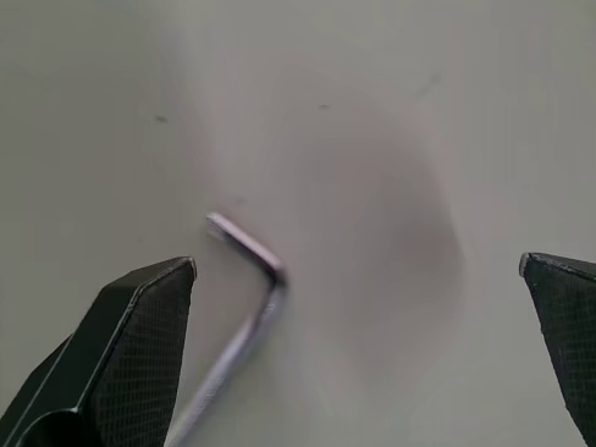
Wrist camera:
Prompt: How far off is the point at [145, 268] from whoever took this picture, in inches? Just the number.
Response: 3.6

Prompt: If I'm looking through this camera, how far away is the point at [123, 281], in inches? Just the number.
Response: 3.2

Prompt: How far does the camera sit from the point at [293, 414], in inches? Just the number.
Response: 4.7

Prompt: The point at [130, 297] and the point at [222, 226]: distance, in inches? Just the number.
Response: 2.2

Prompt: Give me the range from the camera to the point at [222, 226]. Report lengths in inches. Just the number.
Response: 4.9

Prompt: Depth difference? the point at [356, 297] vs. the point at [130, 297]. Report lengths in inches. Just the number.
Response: 2.2

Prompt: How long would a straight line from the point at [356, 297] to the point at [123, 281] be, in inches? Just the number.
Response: 2.6

